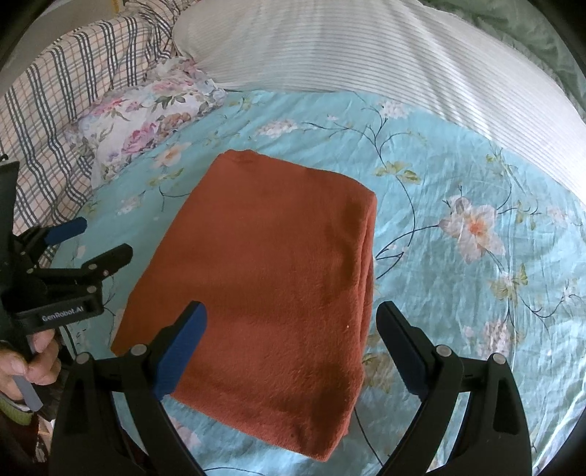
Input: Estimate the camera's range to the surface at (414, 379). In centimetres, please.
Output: Approximately 6.5 centimetres.
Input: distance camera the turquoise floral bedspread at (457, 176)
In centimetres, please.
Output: I'd estimate 26.5 centimetres.
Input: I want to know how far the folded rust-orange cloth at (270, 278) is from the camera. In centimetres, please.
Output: It's about 18.2 centimetres away.
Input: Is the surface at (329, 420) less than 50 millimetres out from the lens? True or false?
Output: False
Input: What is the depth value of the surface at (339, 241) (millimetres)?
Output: Looks like 197 millimetres.
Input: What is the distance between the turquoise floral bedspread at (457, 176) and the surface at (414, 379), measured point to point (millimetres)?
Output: That's roughly 327 millimetres.
